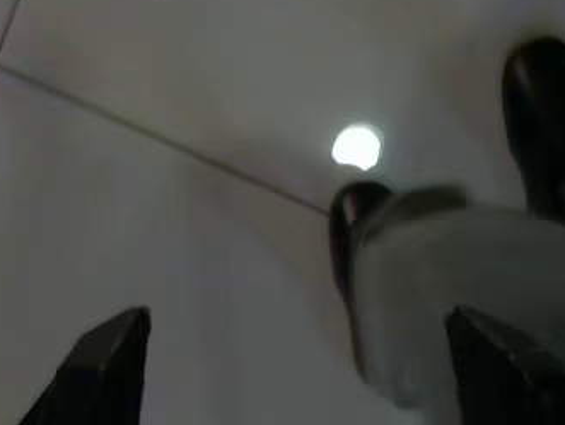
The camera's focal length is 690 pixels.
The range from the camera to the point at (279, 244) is 64.0 cm.
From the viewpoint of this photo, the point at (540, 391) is 8.4 cm away.
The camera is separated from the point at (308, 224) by 63.9 cm.
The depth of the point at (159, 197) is 62.9 cm.
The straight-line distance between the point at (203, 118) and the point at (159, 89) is 4.7 cm.
